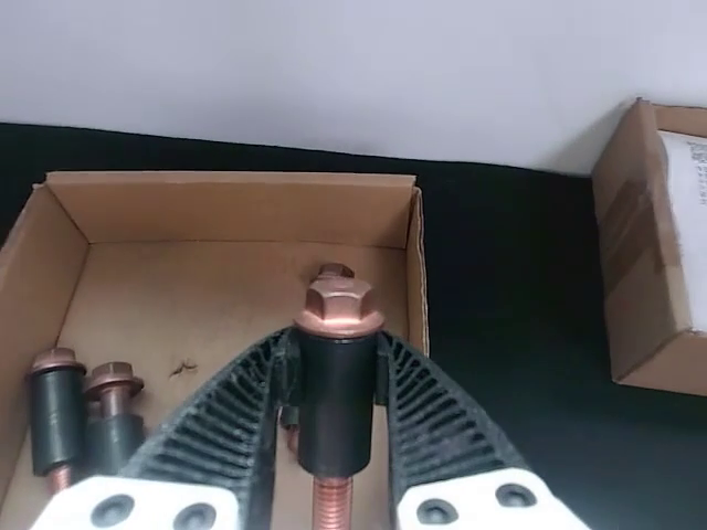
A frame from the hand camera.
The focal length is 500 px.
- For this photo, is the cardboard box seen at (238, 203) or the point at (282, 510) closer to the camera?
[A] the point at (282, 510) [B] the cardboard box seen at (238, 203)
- A
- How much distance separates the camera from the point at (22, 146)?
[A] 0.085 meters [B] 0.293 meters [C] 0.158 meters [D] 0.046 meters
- B
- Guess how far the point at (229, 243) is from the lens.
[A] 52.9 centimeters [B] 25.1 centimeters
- B
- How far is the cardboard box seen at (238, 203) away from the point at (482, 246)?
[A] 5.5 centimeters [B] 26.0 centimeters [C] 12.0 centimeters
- C
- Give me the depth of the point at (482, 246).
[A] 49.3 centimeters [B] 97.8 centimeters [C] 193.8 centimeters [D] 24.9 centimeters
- D
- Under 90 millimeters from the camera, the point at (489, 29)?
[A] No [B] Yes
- A
